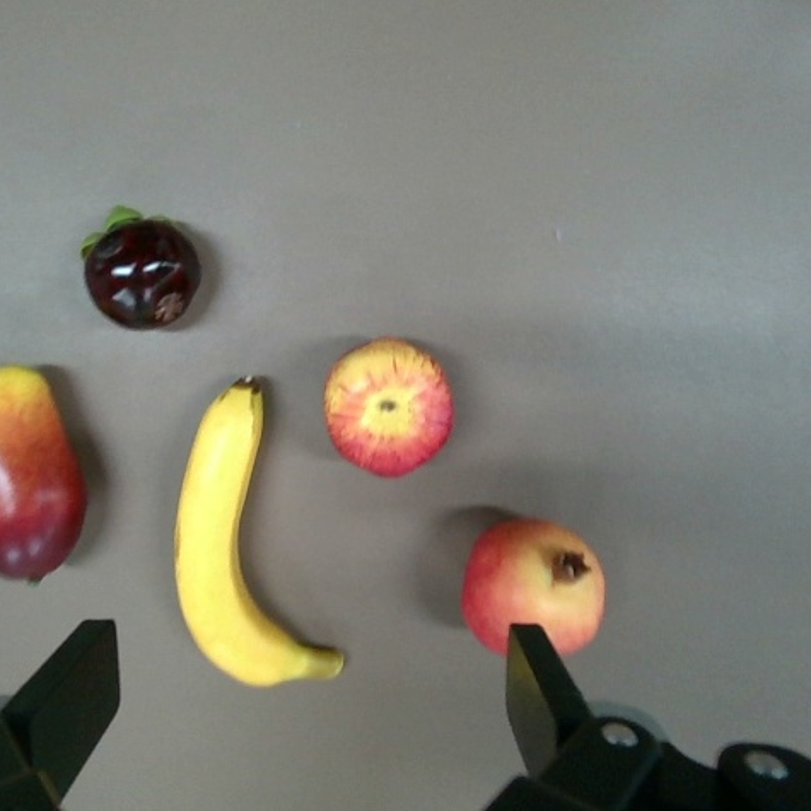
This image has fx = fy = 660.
If a laser dot intended for the apple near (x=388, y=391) fell on the dark round fruit near (x=140, y=272), would the dot be off to the right or left of where it should be? Left.
Of the two upright gridlines in a rule-of-thirds overlay, which one, left or right, is closer to the banana? Left.
Suppose someone at the camera is told the apple is leftward of the dark round fruit near (x=140, y=272). Were they told the truth? No.
Cropping in from just one edge, from which edge, top or bottom, would the dark round fruit near (x=140, y=272) survive longer than the banana? Bottom.
